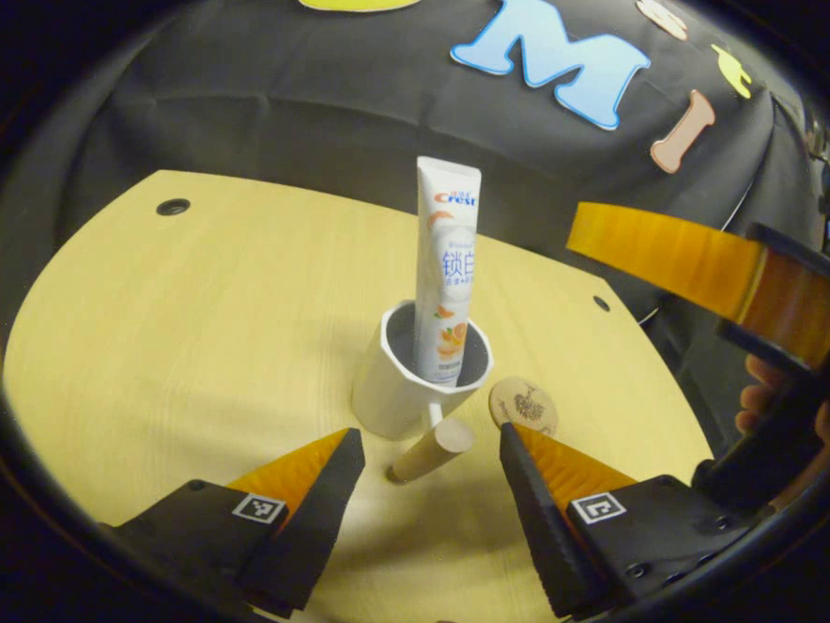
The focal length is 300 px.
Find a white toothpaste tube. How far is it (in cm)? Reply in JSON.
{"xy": [450, 182], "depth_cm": 15.8}
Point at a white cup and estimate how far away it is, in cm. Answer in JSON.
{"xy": [400, 403], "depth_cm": 19.4}
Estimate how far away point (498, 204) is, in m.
0.618
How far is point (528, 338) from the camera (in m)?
0.443
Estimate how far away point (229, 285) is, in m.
0.294
